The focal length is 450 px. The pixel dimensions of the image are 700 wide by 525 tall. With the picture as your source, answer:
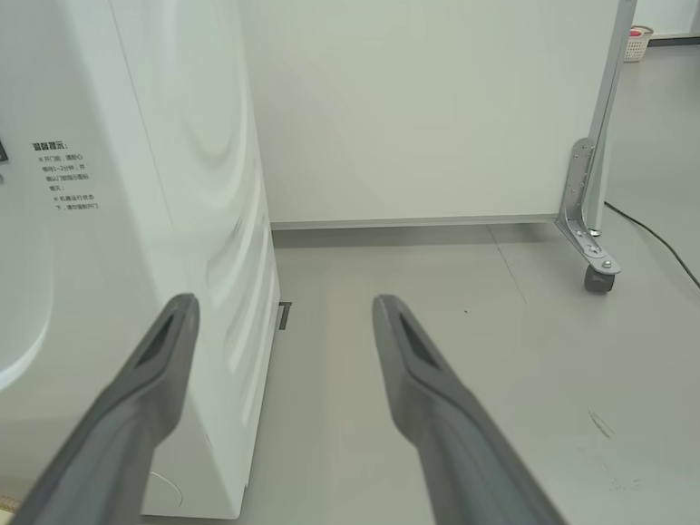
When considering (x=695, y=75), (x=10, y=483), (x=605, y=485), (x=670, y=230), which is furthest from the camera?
(x=695, y=75)

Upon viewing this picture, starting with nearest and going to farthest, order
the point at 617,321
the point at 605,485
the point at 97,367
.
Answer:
the point at 97,367 < the point at 605,485 < the point at 617,321

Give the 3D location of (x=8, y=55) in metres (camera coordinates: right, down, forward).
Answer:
(-0.182, -0.113, 0.217)

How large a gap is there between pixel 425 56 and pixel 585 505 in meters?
0.711

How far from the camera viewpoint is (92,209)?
0.854ft

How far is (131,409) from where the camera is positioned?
0.068 meters

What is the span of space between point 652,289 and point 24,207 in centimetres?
97.0

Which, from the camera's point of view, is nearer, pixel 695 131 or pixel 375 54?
pixel 375 54

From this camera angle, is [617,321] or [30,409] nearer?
[30,409]

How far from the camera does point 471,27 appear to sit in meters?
0.807

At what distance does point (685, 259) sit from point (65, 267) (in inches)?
42.17

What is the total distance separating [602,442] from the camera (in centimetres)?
60.2

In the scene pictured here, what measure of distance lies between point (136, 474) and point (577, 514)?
590 mm

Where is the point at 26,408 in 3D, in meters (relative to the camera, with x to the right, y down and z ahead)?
(-0.297, 0.134, 0.354)

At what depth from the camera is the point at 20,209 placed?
0.273 metres

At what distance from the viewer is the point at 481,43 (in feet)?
2.693

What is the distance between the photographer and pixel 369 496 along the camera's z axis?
0.529 metres

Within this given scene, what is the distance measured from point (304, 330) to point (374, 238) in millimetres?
369

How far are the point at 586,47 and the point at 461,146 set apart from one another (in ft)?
0.783

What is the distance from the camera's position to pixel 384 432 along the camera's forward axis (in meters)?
0.611

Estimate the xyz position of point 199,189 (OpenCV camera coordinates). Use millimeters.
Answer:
(-137, -68, 397)

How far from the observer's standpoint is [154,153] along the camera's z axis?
0.301 metres

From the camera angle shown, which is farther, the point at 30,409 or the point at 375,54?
the point at 375,54
